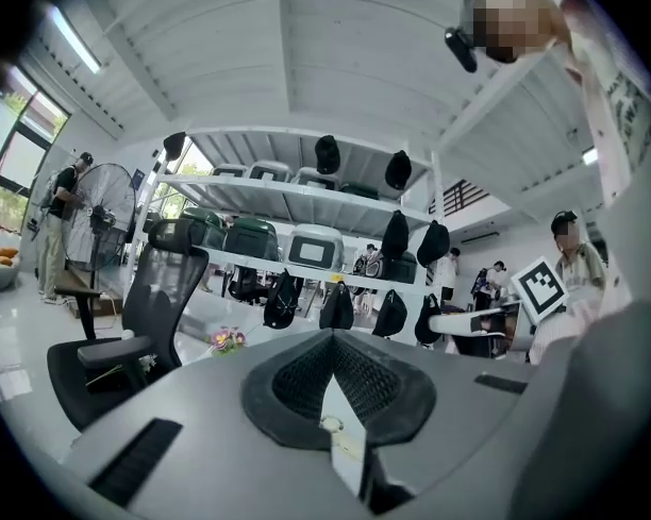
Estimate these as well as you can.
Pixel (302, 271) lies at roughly 742 mm from the camera.
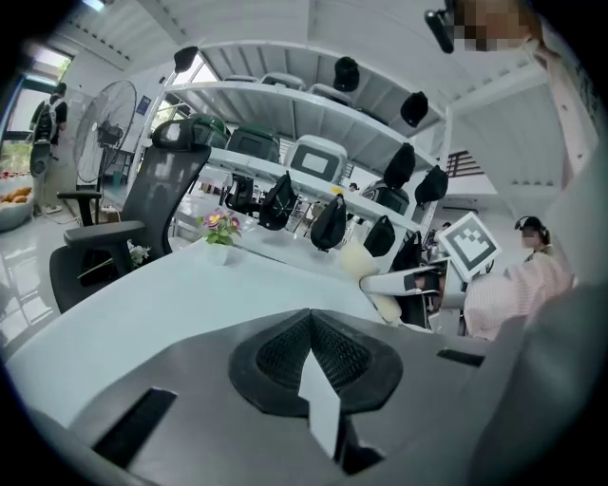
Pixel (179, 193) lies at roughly 454 mm from the camera.
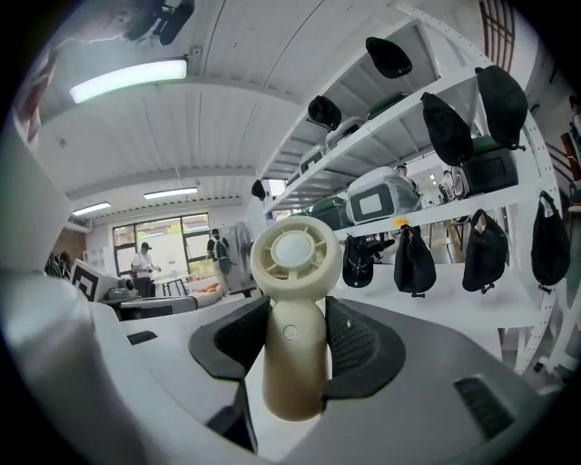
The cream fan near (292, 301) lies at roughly 86 mm from the camera.
